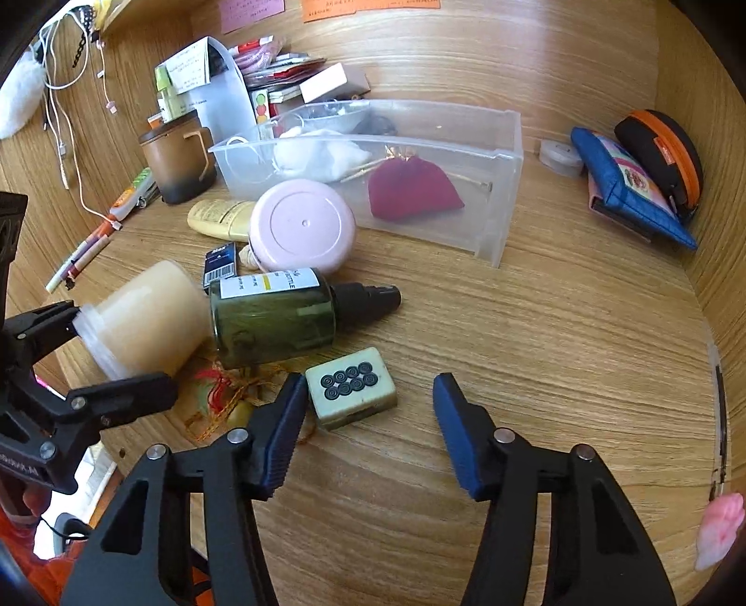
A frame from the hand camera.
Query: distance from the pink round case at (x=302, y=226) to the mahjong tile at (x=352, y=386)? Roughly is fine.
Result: ~9 cm
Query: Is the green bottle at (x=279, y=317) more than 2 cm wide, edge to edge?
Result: Yes
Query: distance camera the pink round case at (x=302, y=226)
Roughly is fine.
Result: ~15 cm
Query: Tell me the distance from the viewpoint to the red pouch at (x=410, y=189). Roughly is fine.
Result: ~16 cm
